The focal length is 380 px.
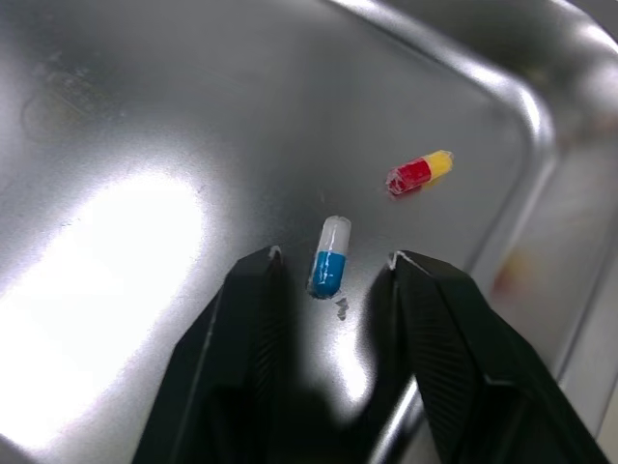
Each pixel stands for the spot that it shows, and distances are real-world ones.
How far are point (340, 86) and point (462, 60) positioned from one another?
0.05 meters

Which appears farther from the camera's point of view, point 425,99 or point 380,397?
point 425,99

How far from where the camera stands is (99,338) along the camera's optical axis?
0.314 ft

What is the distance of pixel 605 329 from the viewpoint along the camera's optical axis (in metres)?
0.09

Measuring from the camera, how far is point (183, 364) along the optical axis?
63mm

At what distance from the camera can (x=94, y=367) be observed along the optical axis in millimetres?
94

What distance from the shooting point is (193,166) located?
0.11 m

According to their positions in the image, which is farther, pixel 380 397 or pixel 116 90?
pixel 116 90

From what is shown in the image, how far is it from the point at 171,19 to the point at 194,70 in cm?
2.3

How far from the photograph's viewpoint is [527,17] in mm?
119

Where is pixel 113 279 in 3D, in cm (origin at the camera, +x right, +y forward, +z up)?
(-5.2, 10.0, -1.2)

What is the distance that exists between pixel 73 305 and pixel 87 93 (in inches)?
2.60

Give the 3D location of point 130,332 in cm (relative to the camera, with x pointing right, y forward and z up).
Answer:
(-4.6, 9.7, -2.5)

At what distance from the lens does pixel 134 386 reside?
3.67 inches

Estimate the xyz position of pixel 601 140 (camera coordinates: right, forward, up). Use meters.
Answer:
(0.090, 0.114, 0.029)

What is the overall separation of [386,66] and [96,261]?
111mm

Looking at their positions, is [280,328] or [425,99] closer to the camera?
[280,328]

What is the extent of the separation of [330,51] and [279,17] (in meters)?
0.02

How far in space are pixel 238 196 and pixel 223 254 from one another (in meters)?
0.02

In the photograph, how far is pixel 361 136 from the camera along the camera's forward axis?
0.12 metres

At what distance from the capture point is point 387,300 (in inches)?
4.14
